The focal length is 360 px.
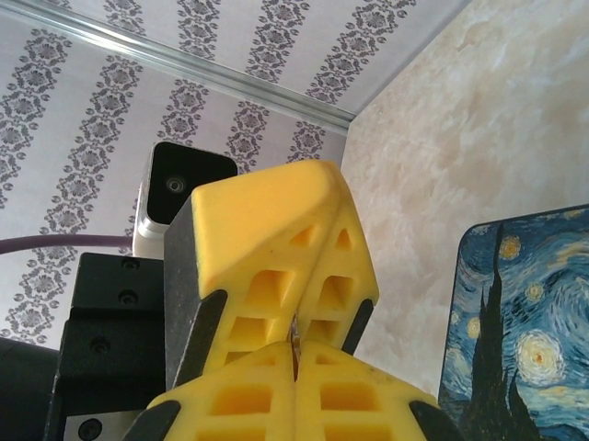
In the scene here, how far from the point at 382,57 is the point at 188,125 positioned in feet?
1.302

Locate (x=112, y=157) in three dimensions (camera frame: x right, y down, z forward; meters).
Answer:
(-0.349, -0.129, 0.690)

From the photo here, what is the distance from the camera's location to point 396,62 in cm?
61.8

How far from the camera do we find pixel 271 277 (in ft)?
0.290

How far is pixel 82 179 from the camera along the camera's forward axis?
2.198 ft

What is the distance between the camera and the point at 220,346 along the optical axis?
8.7 cm

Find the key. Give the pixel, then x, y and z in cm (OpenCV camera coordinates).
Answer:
(294,333), at (0.0, 2.8, 9.3)

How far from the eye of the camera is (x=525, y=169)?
0.287 metres

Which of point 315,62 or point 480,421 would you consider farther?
point 315,62

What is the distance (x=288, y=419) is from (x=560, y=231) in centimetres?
16.2

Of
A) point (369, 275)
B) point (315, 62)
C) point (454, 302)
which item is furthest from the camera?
point (315, 62)

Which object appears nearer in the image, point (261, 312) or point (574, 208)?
point (261, 312)

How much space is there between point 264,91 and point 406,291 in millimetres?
551

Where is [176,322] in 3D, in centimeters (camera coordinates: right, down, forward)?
(-3.0, 2.5, 9.2)

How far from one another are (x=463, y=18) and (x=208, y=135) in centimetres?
49.8

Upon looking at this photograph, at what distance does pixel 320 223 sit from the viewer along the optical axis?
0.274ft

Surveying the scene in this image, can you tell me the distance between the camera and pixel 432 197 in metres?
0.402

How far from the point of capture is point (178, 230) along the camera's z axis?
10.5 centimetres
